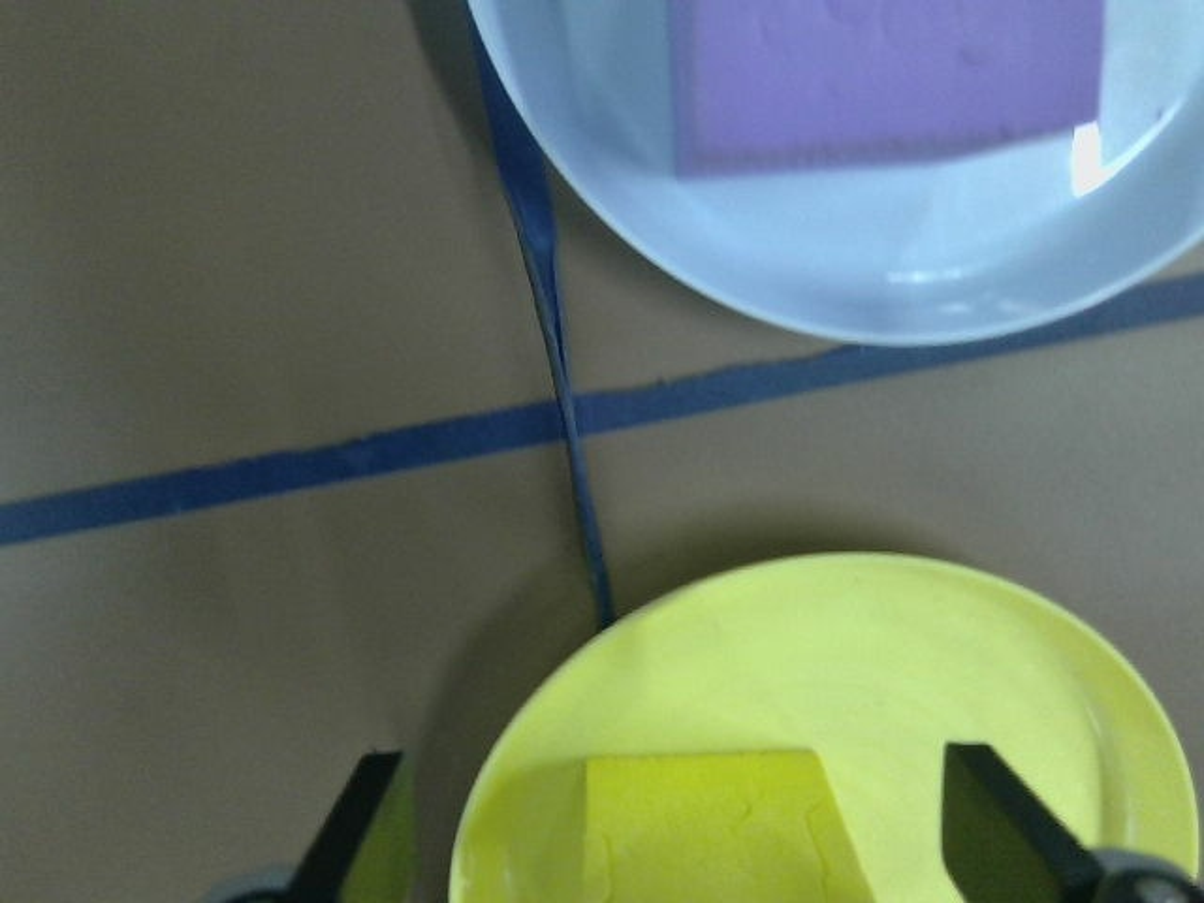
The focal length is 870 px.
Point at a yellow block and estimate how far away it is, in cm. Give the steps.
Location: (683, 828)
Edge pixels: (586, 826), (843, 826)
Size in pixels = 843 - 586 = 257 px
Physical size ≈ 6.1 cm
Distance from the camera = focal length * physical size / size in pixels = 870 * 6.1 / 257 = 20.6 cm
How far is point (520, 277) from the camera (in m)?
0.20
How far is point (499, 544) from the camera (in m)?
0.22
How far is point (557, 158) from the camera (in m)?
0.18
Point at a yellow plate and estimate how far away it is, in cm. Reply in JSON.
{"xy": [862, 659], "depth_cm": 22.4}
